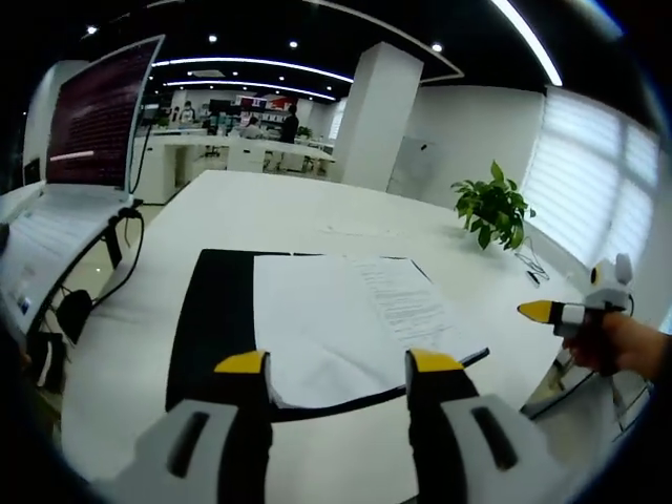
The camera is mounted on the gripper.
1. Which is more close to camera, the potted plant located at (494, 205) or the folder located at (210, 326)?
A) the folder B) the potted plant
A) the folder
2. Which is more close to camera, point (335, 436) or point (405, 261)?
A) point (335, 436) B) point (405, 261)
A) point (335, 436)
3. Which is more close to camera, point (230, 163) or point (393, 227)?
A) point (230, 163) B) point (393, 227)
B) point (393, 227)
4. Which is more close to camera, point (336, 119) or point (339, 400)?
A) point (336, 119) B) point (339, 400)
B) point (339, 400)
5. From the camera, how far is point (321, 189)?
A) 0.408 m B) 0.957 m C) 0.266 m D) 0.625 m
B) 0.957 m
